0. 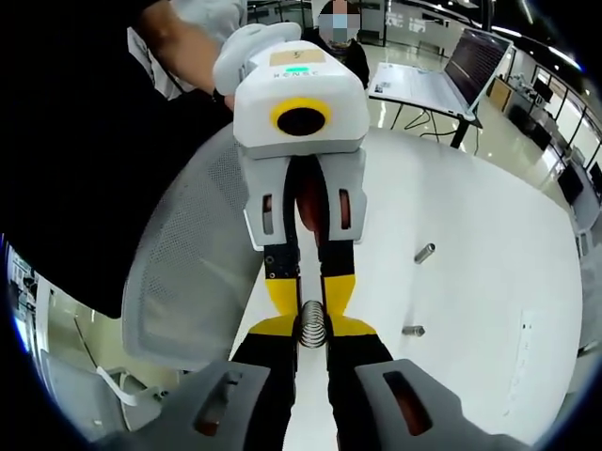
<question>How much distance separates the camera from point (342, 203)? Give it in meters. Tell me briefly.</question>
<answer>Roughly 0.129 meters from the viewpoint.</answer>
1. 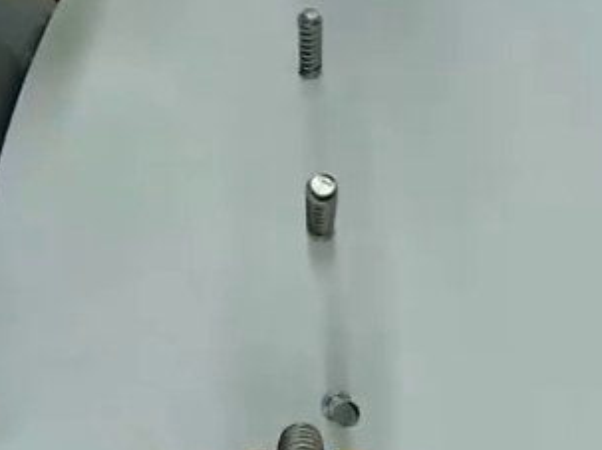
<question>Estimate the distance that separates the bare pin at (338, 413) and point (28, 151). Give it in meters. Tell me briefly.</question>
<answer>Straight line: 0.297 meters.</answer>
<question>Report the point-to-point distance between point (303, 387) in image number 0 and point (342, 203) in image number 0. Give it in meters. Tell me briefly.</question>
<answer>Just about 0.273 meters.</answer>
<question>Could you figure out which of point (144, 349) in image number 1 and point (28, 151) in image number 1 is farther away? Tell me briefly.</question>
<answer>It's point (28, 151) in image number 1.</answer>
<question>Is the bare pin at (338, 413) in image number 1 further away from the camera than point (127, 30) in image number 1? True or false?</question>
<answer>False.</answer>
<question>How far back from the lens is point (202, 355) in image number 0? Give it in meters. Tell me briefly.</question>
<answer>Roughly 0.230 meters from the viewpoint.</answer>
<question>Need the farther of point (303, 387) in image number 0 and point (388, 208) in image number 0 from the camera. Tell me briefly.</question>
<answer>Point (388, 208) in image number 0 is further away.</answer>
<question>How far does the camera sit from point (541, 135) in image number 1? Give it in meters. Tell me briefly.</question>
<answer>Roughly 0.277 meters from the viewpoint.</answer>
